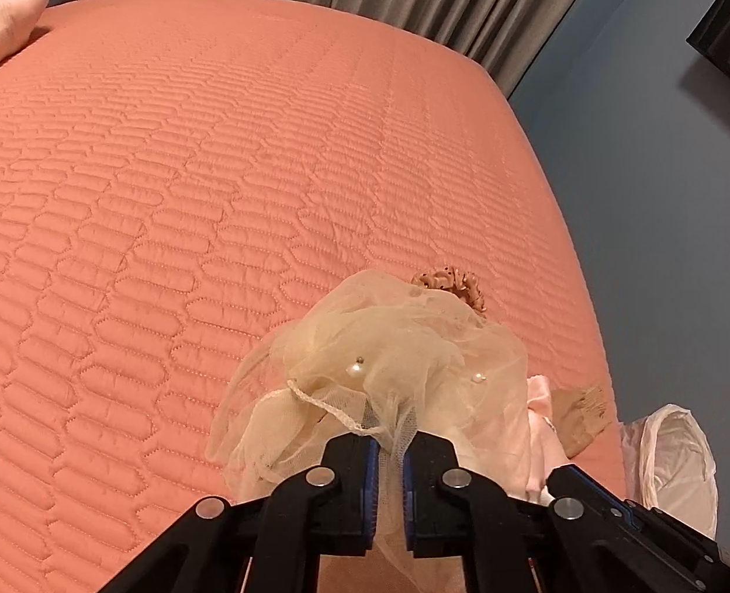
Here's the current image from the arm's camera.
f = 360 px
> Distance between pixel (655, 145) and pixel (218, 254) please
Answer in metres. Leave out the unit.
1.163
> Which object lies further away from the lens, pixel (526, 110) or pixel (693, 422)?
pixel (526, 110)
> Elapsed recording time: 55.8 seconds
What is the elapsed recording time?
55.8 seconds.
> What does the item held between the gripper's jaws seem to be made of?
Sheer, tulle-like fabric.
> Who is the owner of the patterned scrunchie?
The photo cannot show that.
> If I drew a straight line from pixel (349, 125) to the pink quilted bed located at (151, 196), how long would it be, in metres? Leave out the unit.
0.258
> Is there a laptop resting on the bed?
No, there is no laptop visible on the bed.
